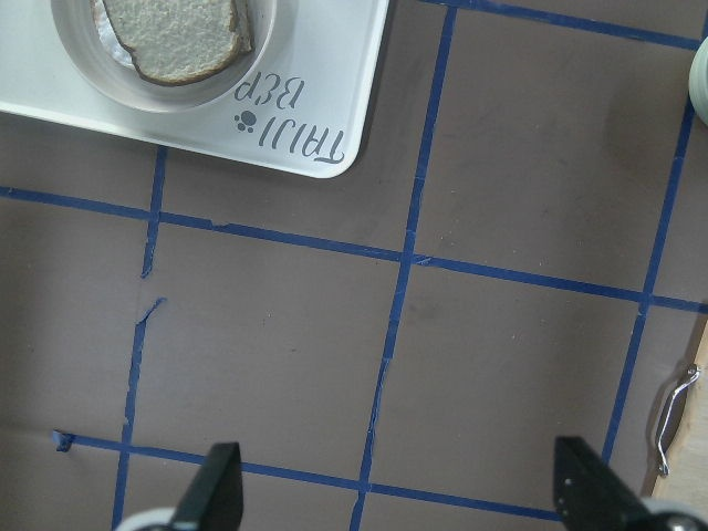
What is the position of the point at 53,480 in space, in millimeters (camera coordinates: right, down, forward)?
(-309, 220, 523)

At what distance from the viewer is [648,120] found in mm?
473

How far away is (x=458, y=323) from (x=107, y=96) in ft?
1.273

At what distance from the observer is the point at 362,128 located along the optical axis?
0.472 metres

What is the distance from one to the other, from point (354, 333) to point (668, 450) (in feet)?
1.102

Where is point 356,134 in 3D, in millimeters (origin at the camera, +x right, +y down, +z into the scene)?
(0, -121, 473)

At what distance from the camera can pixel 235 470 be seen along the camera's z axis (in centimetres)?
13.9

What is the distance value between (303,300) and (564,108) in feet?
0.988

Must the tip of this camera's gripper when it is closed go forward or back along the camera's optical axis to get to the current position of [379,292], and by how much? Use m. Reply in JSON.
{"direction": "forward", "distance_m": 0.335}

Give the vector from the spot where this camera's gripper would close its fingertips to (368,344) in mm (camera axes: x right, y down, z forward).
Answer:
(1, 19, 342)

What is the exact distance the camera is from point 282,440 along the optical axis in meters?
0.514

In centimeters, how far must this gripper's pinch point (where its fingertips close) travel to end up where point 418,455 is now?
38.4

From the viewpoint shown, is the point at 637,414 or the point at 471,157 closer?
the point at 471,157

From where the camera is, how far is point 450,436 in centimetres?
51.4

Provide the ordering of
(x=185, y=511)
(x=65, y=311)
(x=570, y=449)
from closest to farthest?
(x=185, y=511) → (x=570, y=449) → (x=65, y=311)

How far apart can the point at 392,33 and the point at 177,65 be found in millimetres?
190

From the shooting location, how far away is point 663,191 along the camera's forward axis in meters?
0.482

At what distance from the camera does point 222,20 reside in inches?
16.79

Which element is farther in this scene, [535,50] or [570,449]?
[535,50]

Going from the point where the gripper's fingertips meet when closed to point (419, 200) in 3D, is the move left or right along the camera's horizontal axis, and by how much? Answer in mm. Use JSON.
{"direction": "right", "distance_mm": 48}

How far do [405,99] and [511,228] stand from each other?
0.156 m

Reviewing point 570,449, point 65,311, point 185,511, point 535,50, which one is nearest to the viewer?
point 185,511

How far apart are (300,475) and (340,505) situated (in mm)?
52

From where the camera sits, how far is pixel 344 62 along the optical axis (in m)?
0.469

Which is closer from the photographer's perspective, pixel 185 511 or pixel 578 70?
pixel 185 511

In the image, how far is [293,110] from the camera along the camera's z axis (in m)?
0.475

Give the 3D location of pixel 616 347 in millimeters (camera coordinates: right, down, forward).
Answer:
(254, 80, 502)
